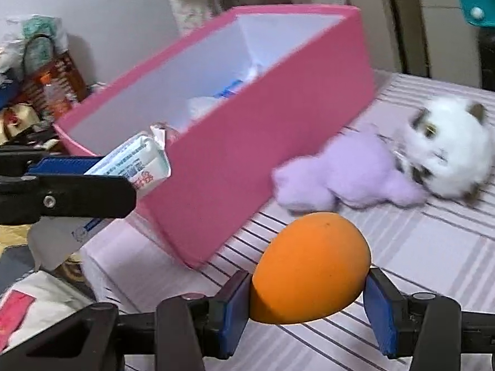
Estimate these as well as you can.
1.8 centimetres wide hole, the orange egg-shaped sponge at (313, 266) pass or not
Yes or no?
no
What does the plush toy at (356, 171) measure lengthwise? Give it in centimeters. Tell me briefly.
Best guess, 10.3 centimetres.
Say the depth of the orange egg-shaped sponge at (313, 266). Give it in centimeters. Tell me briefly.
About 13.9 centimetres.
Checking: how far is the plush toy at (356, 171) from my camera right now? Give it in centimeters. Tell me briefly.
32.4 centimetres.
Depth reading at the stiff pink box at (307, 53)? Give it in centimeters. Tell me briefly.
It's about 35.3 centimetres away.
